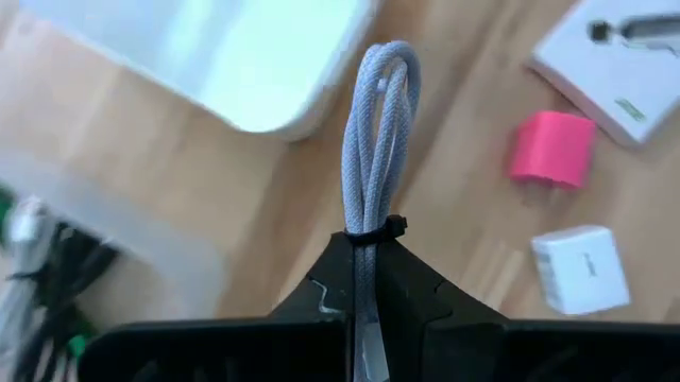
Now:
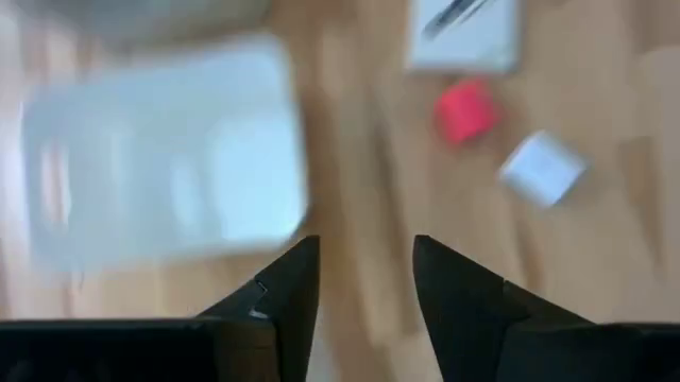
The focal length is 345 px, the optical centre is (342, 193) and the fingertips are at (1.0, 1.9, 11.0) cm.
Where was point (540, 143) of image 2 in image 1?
[597, 244]
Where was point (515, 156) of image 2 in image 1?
[564, 237]
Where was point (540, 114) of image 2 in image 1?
[624, 213]
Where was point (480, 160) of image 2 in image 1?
[525, 213]
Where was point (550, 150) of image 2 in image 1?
[604, 259]
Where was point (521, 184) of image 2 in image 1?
[545, 268]
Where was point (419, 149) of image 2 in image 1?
[470, 153]
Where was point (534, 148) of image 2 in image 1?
[587, 244]
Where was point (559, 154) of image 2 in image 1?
[610, 270]
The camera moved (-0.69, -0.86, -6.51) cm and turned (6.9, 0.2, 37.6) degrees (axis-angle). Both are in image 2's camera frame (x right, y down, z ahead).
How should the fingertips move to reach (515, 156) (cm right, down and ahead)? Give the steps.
In image 1: (564, 237)
Lens distortion: small
Without the rotation = (564, 237) rotated by (-6.9, -0.2, -37.6) degrees = (556, 132)
Shift in x = 556 - 515 = 41 px
Pixels from centre = 556 - 342 = 214 px
Depth = (focal length × move right - pixels from centre × move ahead) / shift = (345 × (-0.69) - 214 × (-6.51)) / 41 = (-238.05 - (-1393.14)) / 41 = 1155.09 / 41 = 28.2 cm
Right of the camera ≈ 14.3 cm
Down from the camera ≈ -3.0 cm
From the fingertips = (right, down, depth) - fingertips = (14.3, -3.0, 28.2) - (1.0, 1.9, 11.0) = (13.3, -4.9, 17.2) cm
Between the fingers? no
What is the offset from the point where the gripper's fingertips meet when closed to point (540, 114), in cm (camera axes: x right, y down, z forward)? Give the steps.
In image 1: (624, 213)
Lens distortion: small
Without the rotation = (624, 213) rotated by (-6.9, -0.2, -37.6) degrees = (585, 78)
Shift in x = 585 - 540 = 45 px
Pixels from centre = 585 - 342 = 243 px
Depth = (focal length × move right - pixels from centre × move ahead) / shift = (345 × (-0.69) - 243 × (-6.51)) / 45 = (-238.05 - (-1581.93)) / 45 = 1343.88 / 45 = 29.9 cm
Right of the camera ≈ 17.3 cm
Down from the camera ≈ -7.0 cm
From the fingertips = (right, down, depth) - fingertips = (17.3, -7.0, 29.9) - (1.0, 1.9, 11.0) = (16.3, -8.9, 18.9) cm
Between the fingers? no
